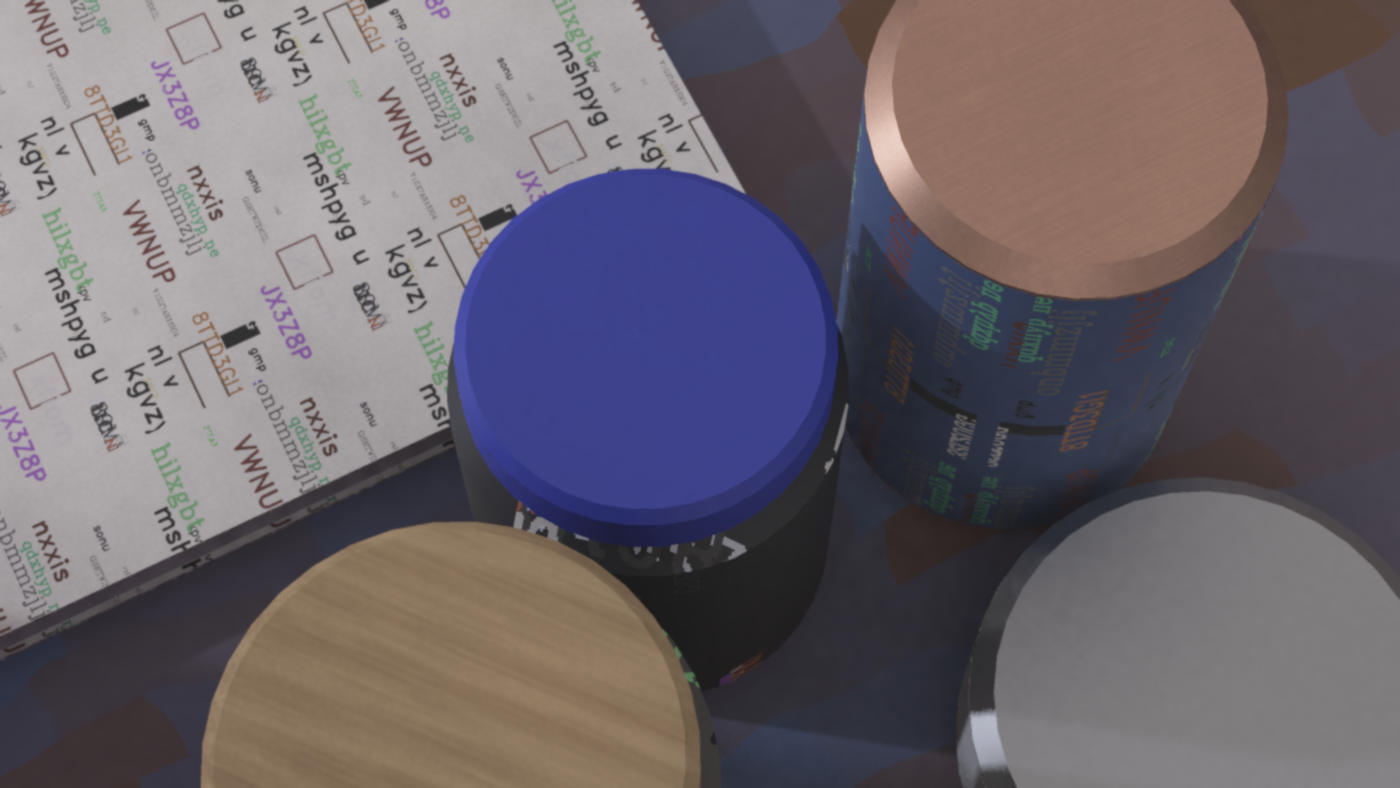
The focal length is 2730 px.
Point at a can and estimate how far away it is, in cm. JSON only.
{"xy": [1045, 239], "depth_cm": 41.3}
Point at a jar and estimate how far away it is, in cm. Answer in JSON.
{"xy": [659, 402], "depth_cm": 42.3}
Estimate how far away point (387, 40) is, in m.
0.548
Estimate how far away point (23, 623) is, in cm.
50.5
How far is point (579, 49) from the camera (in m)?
0.547
